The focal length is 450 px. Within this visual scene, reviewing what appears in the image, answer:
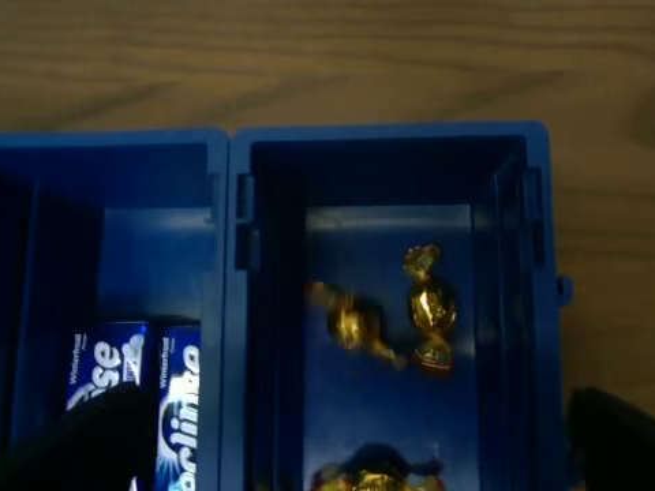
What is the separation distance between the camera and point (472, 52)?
0.226m

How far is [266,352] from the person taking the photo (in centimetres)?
15.2

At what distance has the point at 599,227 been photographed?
20.7 cm

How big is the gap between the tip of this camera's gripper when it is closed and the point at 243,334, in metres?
0.049

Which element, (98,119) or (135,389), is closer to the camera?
(135,389)

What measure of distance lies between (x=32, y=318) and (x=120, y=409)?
4.98 inches

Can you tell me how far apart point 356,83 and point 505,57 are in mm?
78

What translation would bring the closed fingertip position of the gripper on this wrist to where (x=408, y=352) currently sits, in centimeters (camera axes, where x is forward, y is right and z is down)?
(10.6, 2.9, 1.8)

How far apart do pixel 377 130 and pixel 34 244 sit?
145 mm

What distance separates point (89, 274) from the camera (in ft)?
0.719

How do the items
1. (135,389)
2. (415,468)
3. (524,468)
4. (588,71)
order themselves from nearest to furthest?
1. (135,389)
2. (524,468)
3. (415,468)
4. (588,71)

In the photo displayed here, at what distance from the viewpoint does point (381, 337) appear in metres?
0.203

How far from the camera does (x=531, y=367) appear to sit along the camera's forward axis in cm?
12.5

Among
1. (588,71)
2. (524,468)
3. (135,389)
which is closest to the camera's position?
(135,389)

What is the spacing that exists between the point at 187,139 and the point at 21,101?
15.9cm

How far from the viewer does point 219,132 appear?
0.146m

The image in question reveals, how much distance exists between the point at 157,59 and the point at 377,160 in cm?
15.3

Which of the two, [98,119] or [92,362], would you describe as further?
[98,119]

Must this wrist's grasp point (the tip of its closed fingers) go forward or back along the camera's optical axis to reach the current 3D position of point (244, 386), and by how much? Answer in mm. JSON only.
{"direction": "forward", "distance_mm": 33}

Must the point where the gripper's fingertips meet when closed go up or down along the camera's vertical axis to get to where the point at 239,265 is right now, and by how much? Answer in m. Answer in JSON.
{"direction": "up", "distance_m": 0.025}

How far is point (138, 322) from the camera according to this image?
0.648 feet

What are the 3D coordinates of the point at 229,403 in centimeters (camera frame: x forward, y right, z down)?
(13.2, -2.8, 4.6)

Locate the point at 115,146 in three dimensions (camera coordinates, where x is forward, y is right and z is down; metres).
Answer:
(0.152, -0.069, -0.032)

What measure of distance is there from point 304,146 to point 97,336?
12.7cm

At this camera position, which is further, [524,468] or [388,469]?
[388,469]

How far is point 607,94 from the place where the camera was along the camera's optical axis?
21.6cm

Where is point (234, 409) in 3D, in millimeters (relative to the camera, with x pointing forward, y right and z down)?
(131, -27, 48)
